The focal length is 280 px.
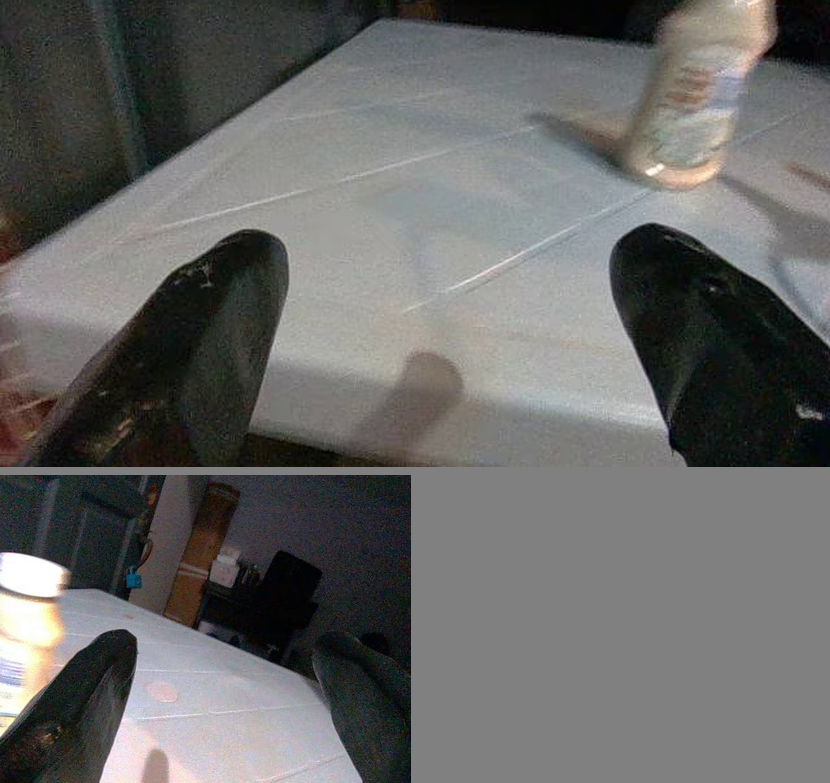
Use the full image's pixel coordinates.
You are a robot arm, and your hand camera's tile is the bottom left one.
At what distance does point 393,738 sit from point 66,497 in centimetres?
71.1

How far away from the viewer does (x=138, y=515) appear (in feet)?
2.86

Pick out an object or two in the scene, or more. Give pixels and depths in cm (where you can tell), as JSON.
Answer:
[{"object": "bottle", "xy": [15, 642], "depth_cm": 17.6}, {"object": "brown box", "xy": [202, 553]}]

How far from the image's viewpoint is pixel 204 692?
0.38 metres

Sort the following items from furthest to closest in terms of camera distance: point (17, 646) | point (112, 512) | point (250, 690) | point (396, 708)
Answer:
1. point (112, 512)
2. point (250, 690)
3. point (17, 646)
4. point (396, 708)

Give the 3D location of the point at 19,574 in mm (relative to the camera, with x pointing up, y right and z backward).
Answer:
(33, -116, -170)

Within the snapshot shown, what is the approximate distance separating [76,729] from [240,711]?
1.086 feet

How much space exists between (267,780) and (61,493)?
64.8 centimetres

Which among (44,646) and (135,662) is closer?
(135,662)

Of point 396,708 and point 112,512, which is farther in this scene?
point 112,512

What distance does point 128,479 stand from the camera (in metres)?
0.79

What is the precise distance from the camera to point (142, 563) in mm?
941

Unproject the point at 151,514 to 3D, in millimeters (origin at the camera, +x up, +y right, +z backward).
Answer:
(385, -179, -923)

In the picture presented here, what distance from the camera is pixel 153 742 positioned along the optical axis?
0.809 feet

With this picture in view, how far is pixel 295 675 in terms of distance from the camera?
25.17 inches

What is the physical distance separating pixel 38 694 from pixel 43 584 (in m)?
0.15

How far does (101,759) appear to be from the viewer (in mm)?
75

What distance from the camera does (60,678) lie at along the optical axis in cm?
6.6
